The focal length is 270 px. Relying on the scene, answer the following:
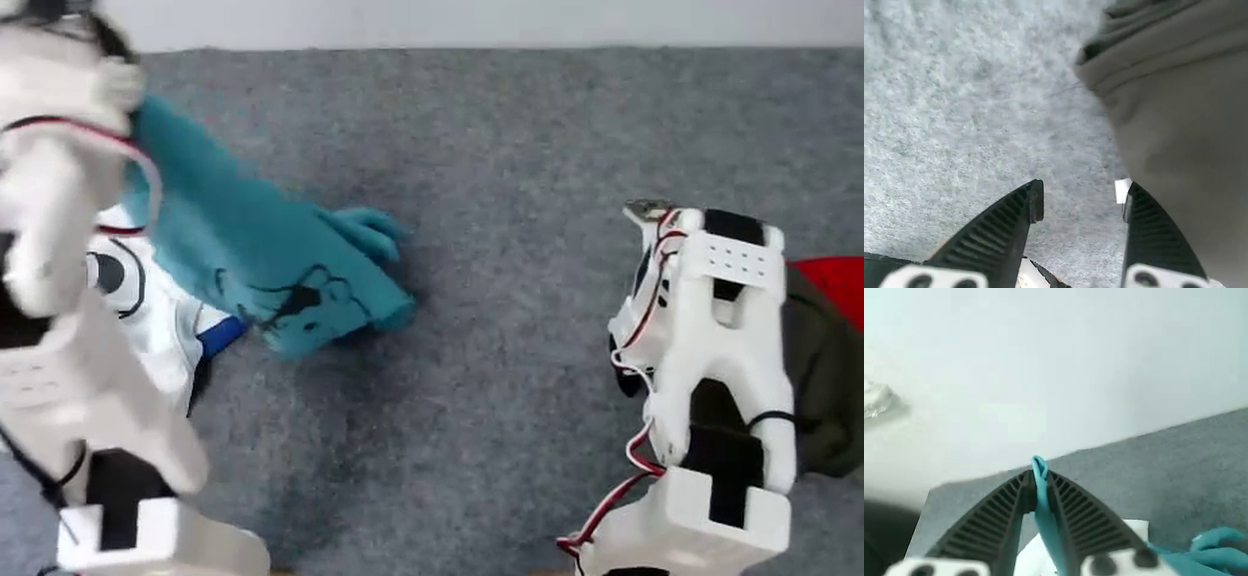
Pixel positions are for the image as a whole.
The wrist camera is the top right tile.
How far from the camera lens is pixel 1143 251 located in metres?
0.09

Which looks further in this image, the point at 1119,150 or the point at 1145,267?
the point at 1119,150

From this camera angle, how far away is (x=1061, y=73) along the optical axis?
5.24 inches

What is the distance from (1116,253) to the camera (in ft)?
0.72

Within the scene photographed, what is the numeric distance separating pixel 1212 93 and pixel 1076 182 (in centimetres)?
9.9

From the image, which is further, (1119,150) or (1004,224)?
(1119,150)

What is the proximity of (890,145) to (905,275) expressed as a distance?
0.13 metres

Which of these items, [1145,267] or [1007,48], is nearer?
[1145,267]

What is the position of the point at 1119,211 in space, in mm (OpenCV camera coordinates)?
(40, 46, 189)

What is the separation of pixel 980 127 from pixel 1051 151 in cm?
4.4

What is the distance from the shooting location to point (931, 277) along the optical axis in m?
0.07

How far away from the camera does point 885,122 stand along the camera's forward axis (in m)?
0.16

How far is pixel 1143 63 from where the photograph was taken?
3.97 inches

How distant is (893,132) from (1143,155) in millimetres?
148

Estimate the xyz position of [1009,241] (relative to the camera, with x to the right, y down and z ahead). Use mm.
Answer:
(-18, 33, 93)

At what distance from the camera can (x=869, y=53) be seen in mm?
138

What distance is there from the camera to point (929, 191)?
19.7 cm
